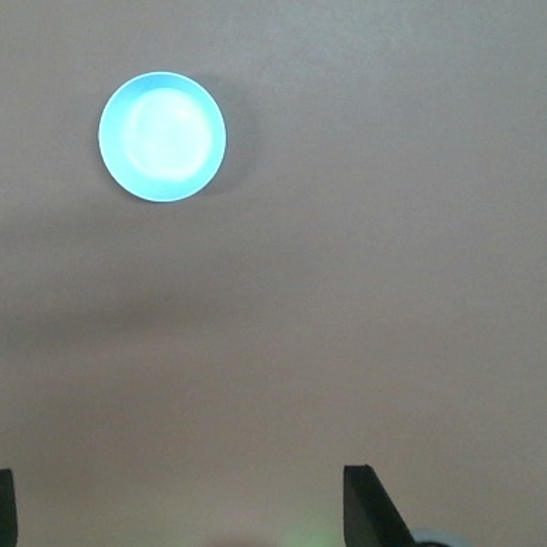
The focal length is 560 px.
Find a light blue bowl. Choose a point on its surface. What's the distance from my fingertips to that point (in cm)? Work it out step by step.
Where the fingertips would meet: pixel (179, 475), depth ≈ 16.4 cm
Light blue bowl: pixel (163, 127), depth ≈ 55.7 cm
Forward = object depth - fingertip depth = 55.7 - 16.4 = 39.3 cm
Right of the fingertips ≈ -4.2 cm
Down from the fingertips ≈ -20.5 cm
Total distance = √(forward² + right² + down²) = √(39.3² + (-4.2)² + (-20.5)²) = 44.5 cm
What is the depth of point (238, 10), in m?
0.530
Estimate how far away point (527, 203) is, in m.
0.569
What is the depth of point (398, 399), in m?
0.633
